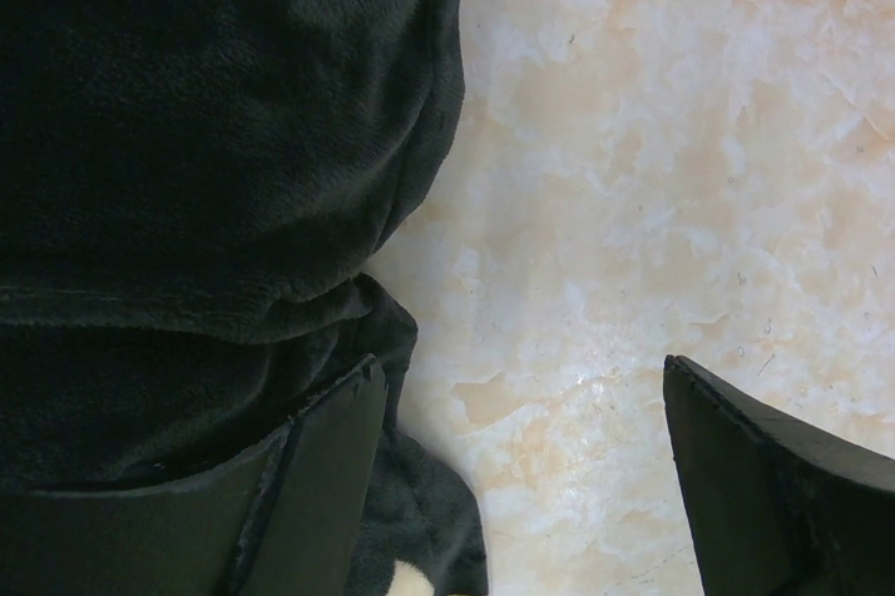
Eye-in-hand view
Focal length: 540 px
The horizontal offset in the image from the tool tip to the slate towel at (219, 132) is 6.9 cm left.
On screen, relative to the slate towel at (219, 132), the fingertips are lower.
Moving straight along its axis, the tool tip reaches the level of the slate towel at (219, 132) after 2.6 cm.
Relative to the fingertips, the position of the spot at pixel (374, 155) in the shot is higher.
